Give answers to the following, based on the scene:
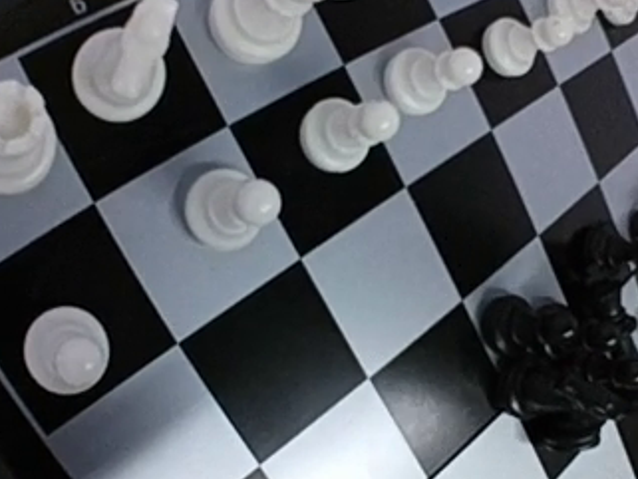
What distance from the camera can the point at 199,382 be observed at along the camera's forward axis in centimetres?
13.1

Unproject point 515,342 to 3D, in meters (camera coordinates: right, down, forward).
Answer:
(0.048, 0.025, 0.158)

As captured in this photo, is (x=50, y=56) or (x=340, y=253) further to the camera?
(x=340, y=253)

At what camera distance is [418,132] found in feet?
0.516

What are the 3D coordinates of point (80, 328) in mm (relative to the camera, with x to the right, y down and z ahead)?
(-43, 16, 116)

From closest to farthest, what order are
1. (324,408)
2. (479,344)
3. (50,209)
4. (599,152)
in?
1. (50,209)
2. (324,408)
3. (479,344)
4. (599,152)

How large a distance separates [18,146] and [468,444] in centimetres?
12.5

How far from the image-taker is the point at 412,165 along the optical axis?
0.512ft

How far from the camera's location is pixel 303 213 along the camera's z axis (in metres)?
0.143

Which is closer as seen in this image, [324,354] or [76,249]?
[76,249]

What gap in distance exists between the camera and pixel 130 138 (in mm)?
127

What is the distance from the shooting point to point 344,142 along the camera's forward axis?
13.9 cm

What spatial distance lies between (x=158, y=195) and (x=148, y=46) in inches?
1.42

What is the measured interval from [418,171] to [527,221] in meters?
0.037

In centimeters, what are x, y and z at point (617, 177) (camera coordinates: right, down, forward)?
(9.1, -1.9, 19.2)

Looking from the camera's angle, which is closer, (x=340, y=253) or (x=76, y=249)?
(x=76, y=249)

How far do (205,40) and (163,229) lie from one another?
0.039 meters

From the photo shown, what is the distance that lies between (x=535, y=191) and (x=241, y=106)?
3.31 inches

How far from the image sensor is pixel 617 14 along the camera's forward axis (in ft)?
0.621

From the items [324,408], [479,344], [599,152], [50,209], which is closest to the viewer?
[50,209]

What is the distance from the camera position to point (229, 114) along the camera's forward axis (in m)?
0.136

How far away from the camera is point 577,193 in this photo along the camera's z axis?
183mm

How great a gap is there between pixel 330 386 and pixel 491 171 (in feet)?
0.224
